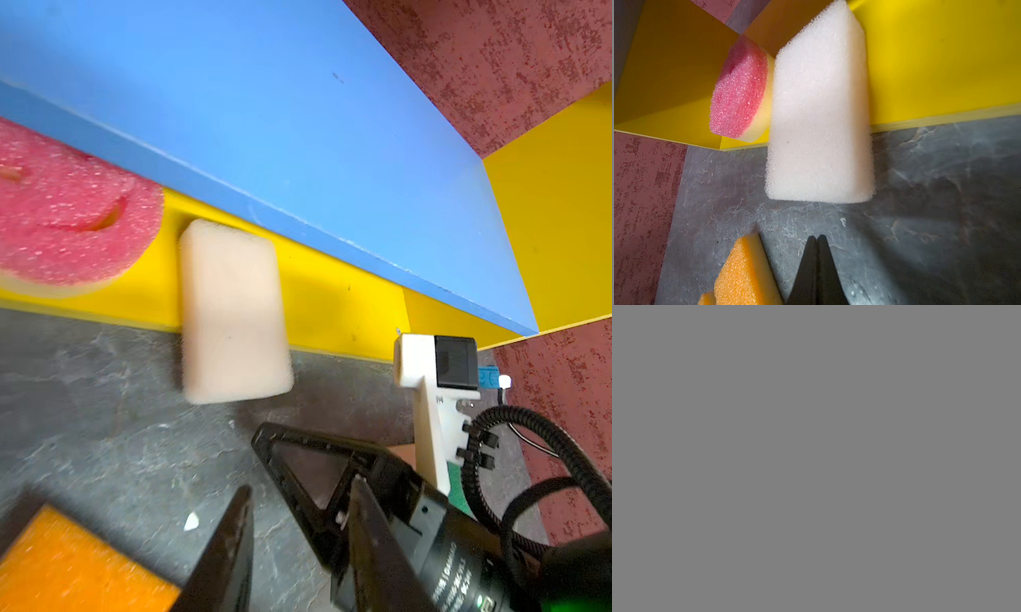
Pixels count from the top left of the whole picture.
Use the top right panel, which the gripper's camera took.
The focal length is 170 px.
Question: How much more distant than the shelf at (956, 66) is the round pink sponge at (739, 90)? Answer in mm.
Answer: 74 mm

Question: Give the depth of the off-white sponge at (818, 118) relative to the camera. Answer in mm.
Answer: 97 mm

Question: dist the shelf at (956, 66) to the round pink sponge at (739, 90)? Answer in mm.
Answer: 155 mm

